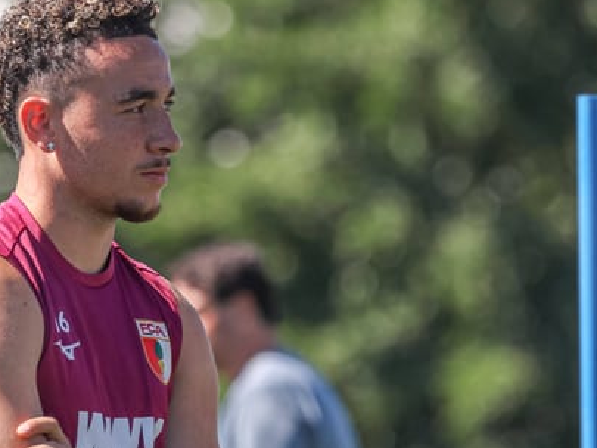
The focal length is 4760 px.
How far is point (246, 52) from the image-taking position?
52.4 m

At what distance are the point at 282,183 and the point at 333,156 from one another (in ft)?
2.26

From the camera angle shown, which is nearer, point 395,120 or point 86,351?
point 86,351

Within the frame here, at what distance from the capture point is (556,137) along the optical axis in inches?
2038

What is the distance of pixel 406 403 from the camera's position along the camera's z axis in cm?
5199

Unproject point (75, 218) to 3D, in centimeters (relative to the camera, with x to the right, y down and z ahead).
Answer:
(-39, -1, 831)

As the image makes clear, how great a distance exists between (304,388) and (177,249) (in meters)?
39.3

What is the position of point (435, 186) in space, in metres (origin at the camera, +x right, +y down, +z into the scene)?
(1.50, -0.41, 52.12)

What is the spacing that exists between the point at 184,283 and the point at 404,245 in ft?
119

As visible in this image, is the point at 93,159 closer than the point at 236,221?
Yes

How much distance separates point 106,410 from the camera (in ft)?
26.7

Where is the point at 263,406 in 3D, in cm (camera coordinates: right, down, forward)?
(-10, 54, 1403)

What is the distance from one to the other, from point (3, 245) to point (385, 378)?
143 feet

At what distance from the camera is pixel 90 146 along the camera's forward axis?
8260 millimetres

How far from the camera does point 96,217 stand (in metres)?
8.33

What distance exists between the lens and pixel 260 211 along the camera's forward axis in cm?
5223

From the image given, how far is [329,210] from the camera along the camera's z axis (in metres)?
52.5

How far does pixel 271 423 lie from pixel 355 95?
3801 cm

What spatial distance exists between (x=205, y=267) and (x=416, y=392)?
3729 cm

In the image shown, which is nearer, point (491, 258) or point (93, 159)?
point (93, 159)

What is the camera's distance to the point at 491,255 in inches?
1957
